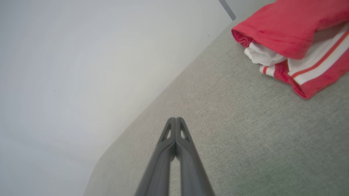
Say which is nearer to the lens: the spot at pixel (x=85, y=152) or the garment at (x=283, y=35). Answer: The garment at (x=283, y=35).
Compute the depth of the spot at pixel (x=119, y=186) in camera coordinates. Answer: Approximately 31.8 centimetres.
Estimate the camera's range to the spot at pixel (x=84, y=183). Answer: Approximately 98.5 centimetres.
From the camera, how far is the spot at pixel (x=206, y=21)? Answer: Approximately 54.7 centimetres.
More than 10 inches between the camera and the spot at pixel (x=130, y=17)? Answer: Yep.
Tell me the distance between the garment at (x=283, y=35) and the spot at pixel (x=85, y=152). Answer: Approximately 120.4 centimetres.
